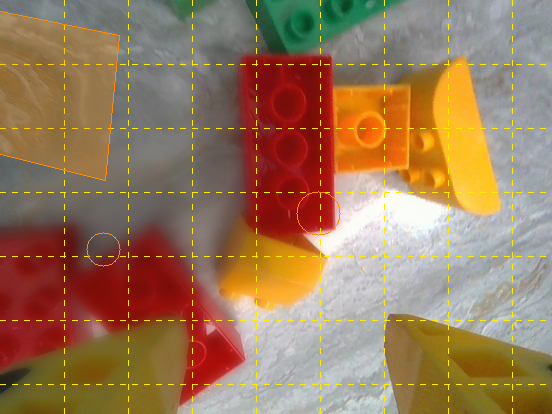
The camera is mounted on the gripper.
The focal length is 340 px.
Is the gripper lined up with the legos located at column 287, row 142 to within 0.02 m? No
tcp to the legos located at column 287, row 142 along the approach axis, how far 0.053 m
